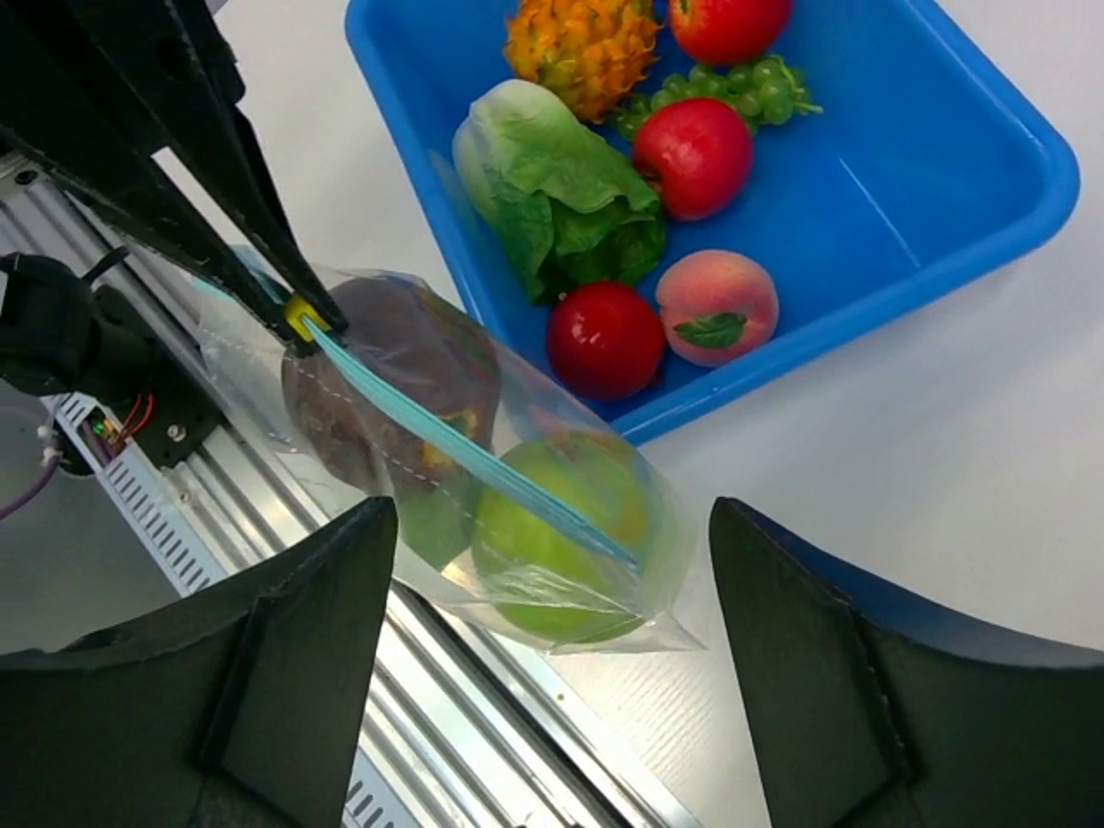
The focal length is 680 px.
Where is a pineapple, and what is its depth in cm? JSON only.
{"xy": [585, 42], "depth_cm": 45.9}
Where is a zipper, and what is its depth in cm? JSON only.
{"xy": [468, 456], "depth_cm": 16.9}
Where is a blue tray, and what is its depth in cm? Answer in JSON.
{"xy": [1018, 156], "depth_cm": 34.1}
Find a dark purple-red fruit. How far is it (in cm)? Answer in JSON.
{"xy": [399, 370], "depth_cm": 20.7}
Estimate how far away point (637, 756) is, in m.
0.42
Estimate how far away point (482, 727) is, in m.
0.45
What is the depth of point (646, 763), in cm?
42.0
